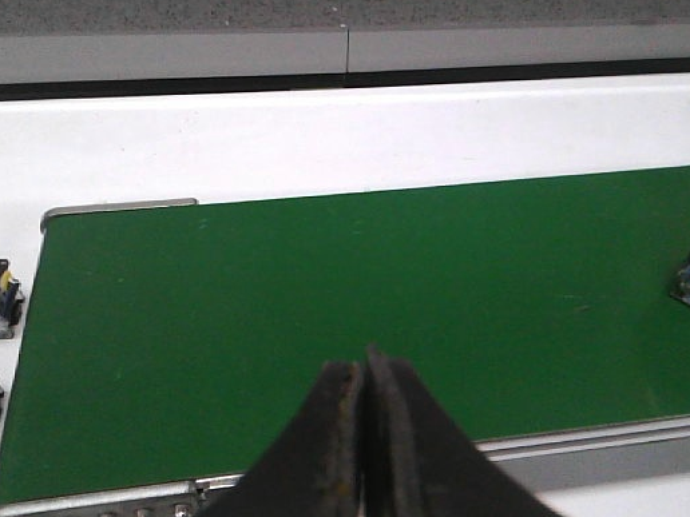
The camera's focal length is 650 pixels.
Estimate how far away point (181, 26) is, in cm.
47.1
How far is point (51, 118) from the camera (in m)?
0.49
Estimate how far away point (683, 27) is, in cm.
54.3
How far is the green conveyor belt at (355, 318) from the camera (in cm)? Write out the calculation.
Real span: about 31.1 cm
Endpoints: (18, 362), (672, 277)
Span in pixels = sqrt((672 - 18)^2 + (362 - 277)^2) = 660 px
Distance from the camera = focal length * real span / span in pixels = 650 * 31.1 / 660 = 30.6 cm
